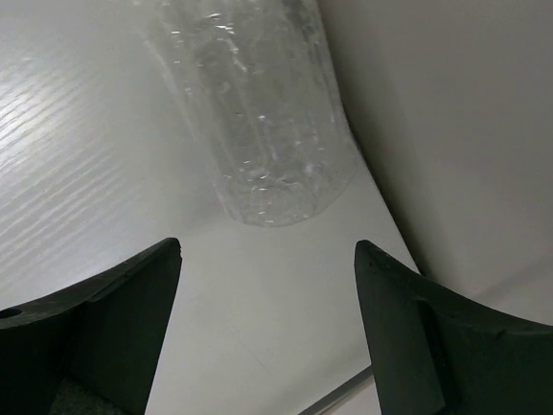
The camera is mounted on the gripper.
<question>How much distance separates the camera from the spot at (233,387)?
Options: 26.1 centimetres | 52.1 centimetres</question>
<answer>26.1 centimetres</answer>
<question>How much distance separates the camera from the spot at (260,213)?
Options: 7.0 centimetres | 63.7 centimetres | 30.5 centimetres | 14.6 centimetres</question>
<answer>14.6 centimetres</answer>
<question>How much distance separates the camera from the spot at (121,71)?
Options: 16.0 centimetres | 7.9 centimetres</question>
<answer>16.0 centimetres</answer>
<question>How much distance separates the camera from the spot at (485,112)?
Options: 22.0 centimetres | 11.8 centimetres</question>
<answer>22.0 centimetres</answer>
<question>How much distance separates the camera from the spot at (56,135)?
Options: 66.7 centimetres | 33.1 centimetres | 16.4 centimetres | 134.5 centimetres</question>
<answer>16.4 centimetres</answer>
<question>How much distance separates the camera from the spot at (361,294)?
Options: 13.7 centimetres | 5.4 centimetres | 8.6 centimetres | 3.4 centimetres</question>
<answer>13.7 centimetres</answer>
